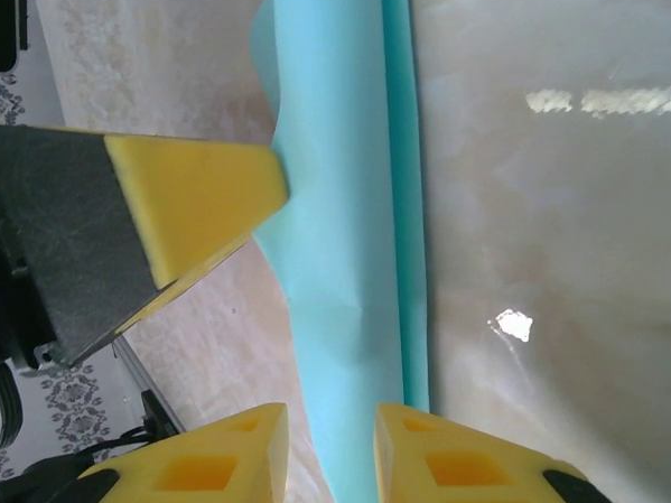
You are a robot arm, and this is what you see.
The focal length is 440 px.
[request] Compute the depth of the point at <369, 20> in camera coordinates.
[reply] roughly 9.2cm
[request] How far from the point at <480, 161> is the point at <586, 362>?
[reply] roughly 4.5cm
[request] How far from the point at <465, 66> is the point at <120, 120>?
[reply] roughly 29.3cm
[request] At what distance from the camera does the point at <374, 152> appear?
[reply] roughly 9.7cm
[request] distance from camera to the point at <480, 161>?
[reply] roughly 9.3cm
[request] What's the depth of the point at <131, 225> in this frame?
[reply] roughly 8.7cm
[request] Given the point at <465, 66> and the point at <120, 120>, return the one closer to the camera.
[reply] the point at <465, 66>
